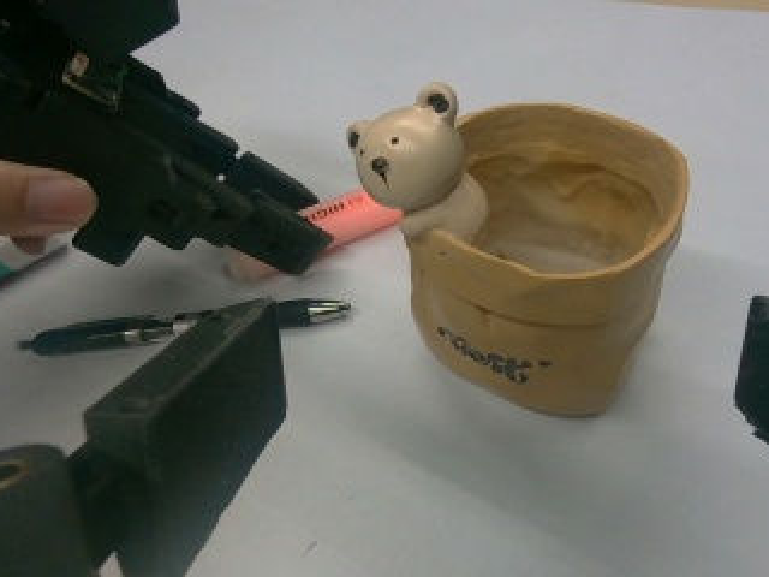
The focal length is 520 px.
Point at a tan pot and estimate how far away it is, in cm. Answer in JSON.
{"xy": [553, 299], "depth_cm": 12.5}
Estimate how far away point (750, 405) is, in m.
0.089
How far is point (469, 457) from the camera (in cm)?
17.2
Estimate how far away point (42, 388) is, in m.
0.218
